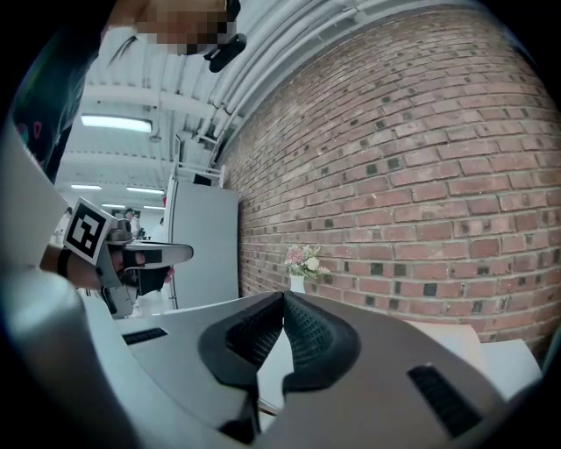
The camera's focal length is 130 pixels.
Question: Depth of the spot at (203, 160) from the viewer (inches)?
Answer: Close to 87.1 inches.

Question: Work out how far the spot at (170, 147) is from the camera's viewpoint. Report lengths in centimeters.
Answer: 212.1 centimeters.

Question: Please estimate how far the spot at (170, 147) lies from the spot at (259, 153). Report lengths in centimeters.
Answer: About 267.1 centimeters.

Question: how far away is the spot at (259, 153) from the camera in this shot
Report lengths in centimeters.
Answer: The depth is 105.8 centimeters.

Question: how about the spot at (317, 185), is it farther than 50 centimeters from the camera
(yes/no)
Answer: Yes.

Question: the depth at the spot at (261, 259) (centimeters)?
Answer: I'd estimate 92.6 centimeters.

